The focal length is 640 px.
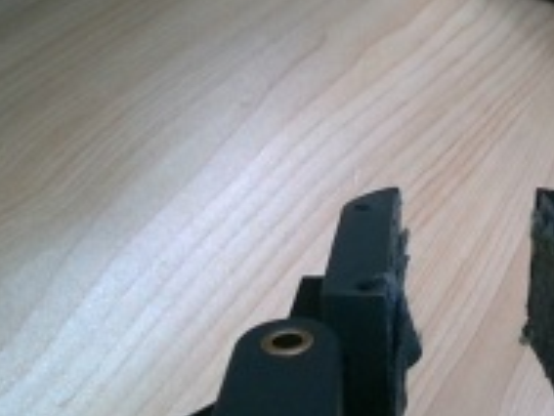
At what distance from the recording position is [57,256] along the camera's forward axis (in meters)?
0.198

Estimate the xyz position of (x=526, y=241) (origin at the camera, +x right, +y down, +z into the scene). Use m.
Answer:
(0.101, 0.013, 0.246)

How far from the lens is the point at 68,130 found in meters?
0.218

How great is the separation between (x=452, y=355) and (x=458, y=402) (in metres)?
0.016

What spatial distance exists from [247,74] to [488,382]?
0.470ft

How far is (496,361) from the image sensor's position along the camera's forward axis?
0.217 meters

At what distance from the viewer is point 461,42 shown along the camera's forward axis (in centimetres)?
29.2

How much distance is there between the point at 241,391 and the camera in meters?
0.066

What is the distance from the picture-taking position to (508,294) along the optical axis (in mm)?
231

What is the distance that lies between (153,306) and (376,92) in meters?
0.126

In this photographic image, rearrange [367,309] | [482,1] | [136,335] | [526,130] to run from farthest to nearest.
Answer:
[482,1]
[526,130]
[136,335]
[367,309]

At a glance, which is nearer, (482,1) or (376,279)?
(376,279)

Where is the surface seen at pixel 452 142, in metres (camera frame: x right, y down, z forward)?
(0.074, -0.028, 0.260)

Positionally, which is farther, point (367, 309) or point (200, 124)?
point (200, 124)

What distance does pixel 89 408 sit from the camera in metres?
0.179

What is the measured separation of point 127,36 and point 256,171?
0.067 m

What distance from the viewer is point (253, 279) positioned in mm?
209

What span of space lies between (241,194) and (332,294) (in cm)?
14.5

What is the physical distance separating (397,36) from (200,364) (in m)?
0.169

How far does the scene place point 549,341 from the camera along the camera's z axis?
9.7cm

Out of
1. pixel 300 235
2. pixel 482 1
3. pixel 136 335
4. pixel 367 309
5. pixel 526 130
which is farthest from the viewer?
pixel 482 1

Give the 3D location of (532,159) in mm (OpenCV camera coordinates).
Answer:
(113, -22, 268)
